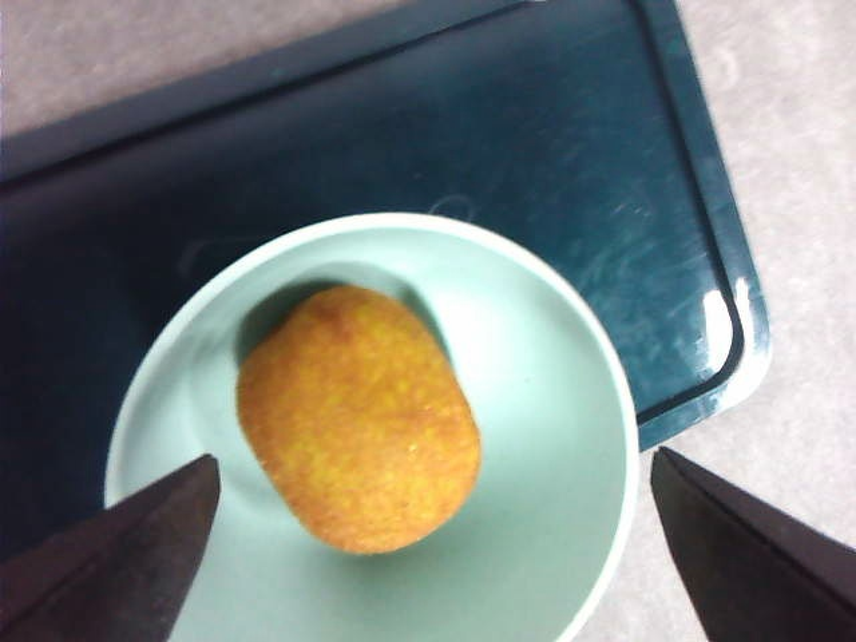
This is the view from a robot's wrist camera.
(1) left shift needed to align gripper with the orange-brown fruit?
Solution: Yes.
(2) what's the forward distance to the orange-brown fruit from the fingertips along the gripper's axis
I need it in centimetres.
Solution: About 2.1 cm.
